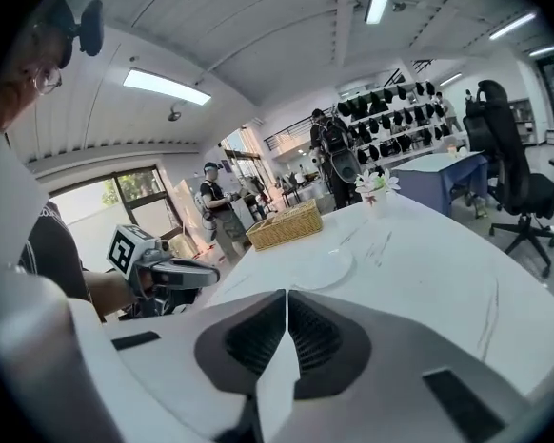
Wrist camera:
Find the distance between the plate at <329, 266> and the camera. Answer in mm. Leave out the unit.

318

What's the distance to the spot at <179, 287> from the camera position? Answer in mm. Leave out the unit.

190

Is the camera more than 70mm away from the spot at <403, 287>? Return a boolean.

true

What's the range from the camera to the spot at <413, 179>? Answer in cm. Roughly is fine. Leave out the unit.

96

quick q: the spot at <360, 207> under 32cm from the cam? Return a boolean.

false

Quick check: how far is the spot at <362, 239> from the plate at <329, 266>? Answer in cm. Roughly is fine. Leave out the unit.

12

